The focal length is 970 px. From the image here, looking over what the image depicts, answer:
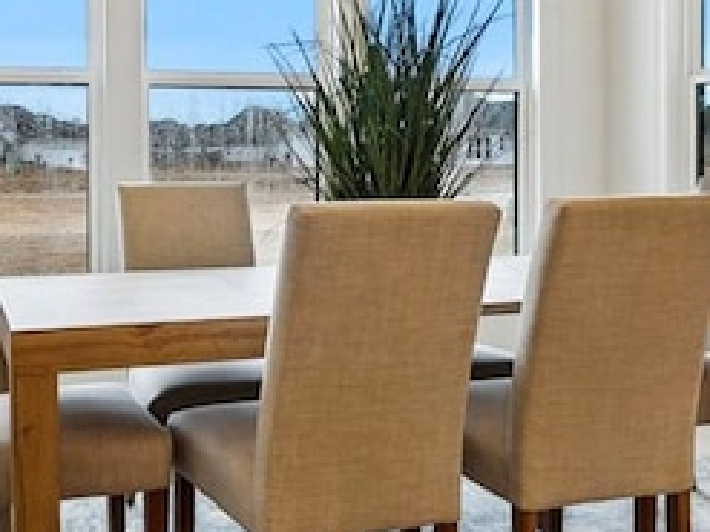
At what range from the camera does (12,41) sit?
352 centimetres

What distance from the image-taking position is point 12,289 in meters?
2.35

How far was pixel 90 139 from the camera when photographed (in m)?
3.68

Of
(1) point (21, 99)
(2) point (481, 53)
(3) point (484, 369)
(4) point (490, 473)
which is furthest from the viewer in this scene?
(2) point (481, 53)

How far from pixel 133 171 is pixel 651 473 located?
2.29 meters

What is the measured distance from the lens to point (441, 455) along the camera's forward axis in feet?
6.28

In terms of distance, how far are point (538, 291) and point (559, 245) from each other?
0.33ft

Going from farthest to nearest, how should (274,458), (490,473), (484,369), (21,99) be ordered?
(21,99) > (484,369) > (490,473) > (274,458)

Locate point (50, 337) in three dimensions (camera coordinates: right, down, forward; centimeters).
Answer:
(-58, 14, 180)

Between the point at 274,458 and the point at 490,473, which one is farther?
the point at 490,473

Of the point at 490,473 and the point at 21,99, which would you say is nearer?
the point at 490,473

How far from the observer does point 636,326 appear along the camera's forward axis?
204 centimetres

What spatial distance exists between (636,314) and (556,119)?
8.68 ft

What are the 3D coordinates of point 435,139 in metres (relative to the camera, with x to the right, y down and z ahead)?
(0.19, -0.32, 2.44)

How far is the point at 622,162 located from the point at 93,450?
3225 mm

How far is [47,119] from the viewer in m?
3.62

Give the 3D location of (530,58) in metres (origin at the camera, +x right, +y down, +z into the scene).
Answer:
(0.79, -0.96, 4.53)

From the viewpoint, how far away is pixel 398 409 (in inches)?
72.6

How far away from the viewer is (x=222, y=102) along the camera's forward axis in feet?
12.9

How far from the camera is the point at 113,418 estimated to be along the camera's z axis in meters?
2.10

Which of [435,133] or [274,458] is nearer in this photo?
[274,458]

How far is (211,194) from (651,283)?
4.96ft

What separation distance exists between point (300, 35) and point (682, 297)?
2.35m
